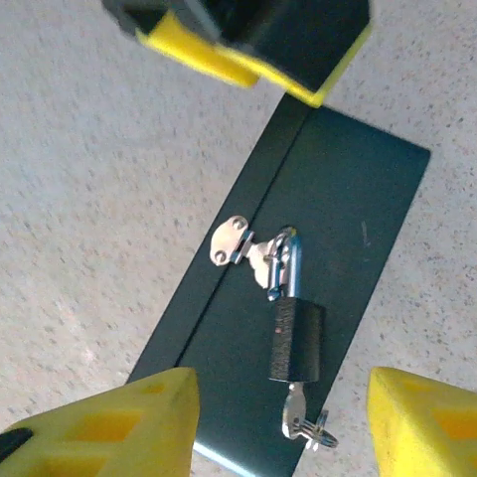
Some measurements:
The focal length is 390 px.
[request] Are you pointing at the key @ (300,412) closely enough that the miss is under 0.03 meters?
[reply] No.
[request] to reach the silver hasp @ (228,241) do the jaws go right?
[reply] No.
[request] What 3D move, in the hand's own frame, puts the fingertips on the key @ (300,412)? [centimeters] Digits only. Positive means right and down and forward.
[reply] [0.7, 4.5, 3.0]
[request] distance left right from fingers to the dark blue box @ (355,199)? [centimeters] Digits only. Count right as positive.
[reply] 3.3
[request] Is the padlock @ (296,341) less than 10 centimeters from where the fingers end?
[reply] Yes.
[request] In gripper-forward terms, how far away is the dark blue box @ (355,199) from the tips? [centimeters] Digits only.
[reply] 9.7
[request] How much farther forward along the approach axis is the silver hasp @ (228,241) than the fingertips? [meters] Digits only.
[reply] 0.083
